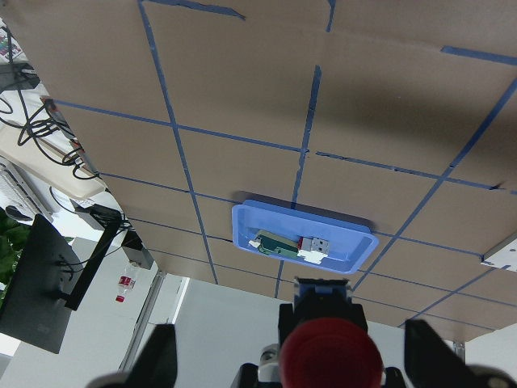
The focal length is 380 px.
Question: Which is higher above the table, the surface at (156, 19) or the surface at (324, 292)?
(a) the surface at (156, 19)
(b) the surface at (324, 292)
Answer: b

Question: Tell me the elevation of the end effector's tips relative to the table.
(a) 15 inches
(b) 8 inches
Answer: a

